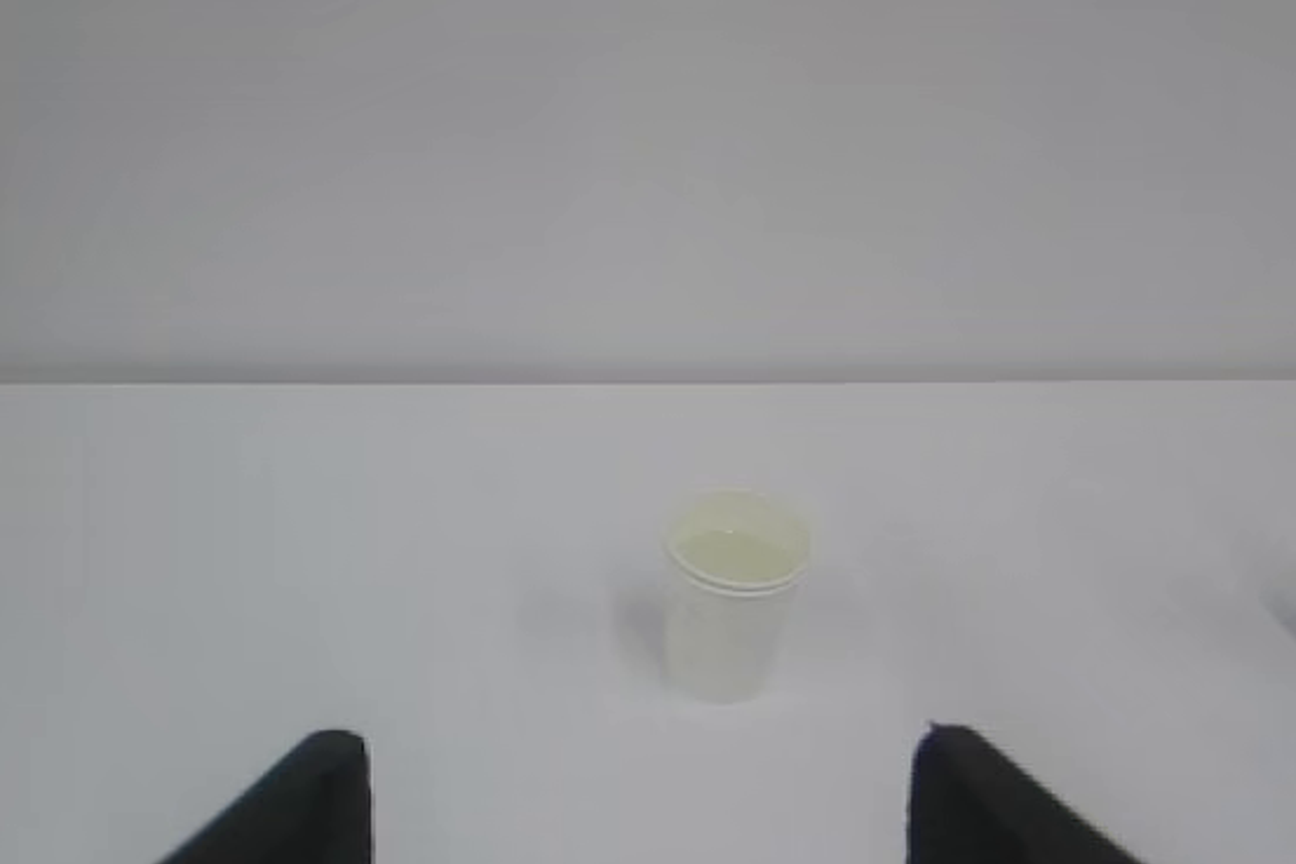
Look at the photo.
(1) Would a 7 centimetres slot accommodate the cup widthwise?
Solution: yes
(2) Find the distance between the cup and the camera. (in centimetres) Number only.
Solution: 54.6
(3) The cup — real length (centimetres)? Number only.
Solution: 10.1
